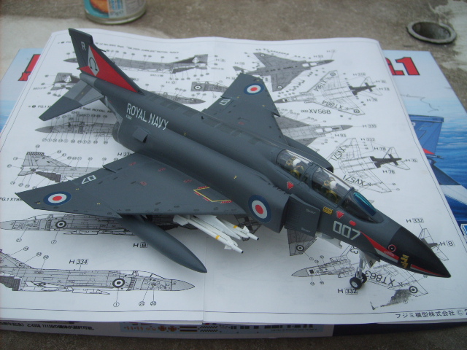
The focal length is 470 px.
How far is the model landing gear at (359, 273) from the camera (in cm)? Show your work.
Opposite edges: (364, 253), (352, 288)
True size: about 1.6 cm
Size in the image = sqrt((364 - 352)^2 + (288 - 253)^2) = 37 px
Distance from the camera = focal length * true size / size in the image = 470 * 1.6 / 37 = 20.3 cm
